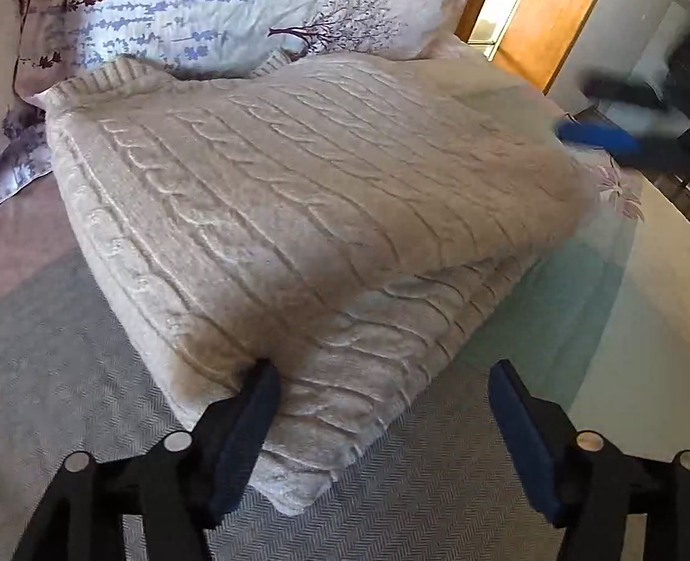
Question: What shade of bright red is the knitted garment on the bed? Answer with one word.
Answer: Cream

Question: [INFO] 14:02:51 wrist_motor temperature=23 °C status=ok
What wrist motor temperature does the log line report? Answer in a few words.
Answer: 23 °C

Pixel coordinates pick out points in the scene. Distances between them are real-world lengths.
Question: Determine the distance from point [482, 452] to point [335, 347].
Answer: 80 millimeters.

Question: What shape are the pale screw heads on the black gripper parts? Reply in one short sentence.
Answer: The screw heads are round.

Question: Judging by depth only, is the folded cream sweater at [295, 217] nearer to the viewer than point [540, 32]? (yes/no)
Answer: Yes.

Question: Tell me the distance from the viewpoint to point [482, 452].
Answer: 136 millimeters.

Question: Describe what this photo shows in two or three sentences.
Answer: A cable-knit garment lies partly folded on a bed, with a patterned pillow behind it. The bed cover has panels in several muted colours. Dark gripper fingers reach into the view from the bottom and the right edge.

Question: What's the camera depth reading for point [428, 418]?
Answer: 142 millimeters.

